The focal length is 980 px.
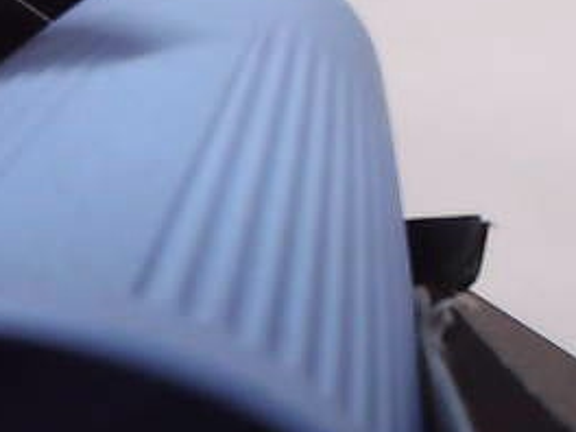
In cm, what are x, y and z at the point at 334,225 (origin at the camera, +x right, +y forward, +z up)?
(0.5, 10.7, -0.1)

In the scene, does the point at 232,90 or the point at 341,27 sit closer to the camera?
the point at 232,90

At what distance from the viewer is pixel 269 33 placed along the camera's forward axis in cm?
13.8

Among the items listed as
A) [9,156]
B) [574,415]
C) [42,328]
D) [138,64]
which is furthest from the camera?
[574,415]

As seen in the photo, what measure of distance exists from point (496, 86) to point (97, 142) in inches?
31.43

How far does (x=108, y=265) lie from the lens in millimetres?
85

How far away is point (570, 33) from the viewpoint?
31.17 inches

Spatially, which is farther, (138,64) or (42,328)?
(138,64)

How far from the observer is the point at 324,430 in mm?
83

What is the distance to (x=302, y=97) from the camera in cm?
12.5

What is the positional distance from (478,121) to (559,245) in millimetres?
137

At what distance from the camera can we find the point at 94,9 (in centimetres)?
14.1

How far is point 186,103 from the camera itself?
11.3 centimetres

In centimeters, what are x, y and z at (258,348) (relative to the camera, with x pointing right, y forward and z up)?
(-0.2, 8.4, -1.1)

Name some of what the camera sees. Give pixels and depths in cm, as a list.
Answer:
- blue ribbed cup [208, 142]: 10.6 cm

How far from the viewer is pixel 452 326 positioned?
0.12 meters
